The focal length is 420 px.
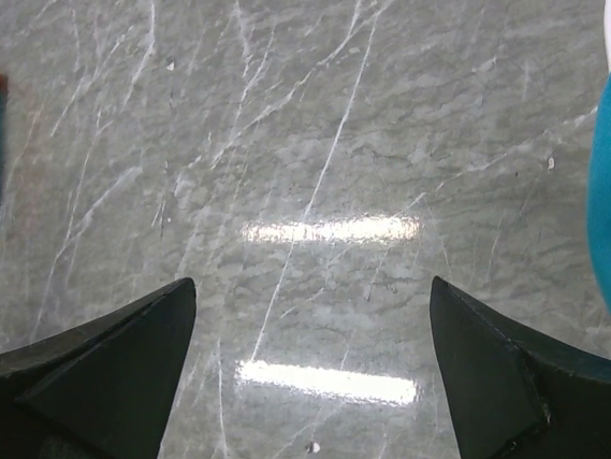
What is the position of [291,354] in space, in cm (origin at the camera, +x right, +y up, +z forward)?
(-1.1, -10.0, 33.6)

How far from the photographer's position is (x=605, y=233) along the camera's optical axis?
5.61 inches

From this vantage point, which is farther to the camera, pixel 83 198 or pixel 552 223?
pixel 83 198

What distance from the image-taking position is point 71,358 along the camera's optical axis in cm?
8.1

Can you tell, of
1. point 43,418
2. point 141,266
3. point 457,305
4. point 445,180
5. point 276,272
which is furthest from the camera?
point 141,266

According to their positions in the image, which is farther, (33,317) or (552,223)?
(33,317)

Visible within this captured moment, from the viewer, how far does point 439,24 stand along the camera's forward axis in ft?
1.024

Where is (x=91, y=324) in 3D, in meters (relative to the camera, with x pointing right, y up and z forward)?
(-0.051, -0.022, 0.101)

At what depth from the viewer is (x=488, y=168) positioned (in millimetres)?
284

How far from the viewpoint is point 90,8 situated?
515mm

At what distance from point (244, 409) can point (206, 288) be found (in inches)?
4.29

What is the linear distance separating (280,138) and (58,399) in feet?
1.018

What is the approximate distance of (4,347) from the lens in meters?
0.518

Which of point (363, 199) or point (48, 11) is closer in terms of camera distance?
point (363, 199)

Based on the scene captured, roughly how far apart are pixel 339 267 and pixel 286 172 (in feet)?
0.309

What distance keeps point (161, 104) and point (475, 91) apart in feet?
1.003

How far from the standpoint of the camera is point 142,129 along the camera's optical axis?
0.448 m

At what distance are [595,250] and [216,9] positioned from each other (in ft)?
1.321

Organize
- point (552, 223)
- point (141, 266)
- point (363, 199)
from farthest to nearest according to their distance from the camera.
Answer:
point (141, 266), point (363, 199), point (552, 223)

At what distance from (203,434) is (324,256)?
0.193 m

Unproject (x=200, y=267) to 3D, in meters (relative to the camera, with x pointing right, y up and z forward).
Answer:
(-0.096, -0.035, 0.390)

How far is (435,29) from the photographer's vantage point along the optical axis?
31.3cm

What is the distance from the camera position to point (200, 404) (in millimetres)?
373
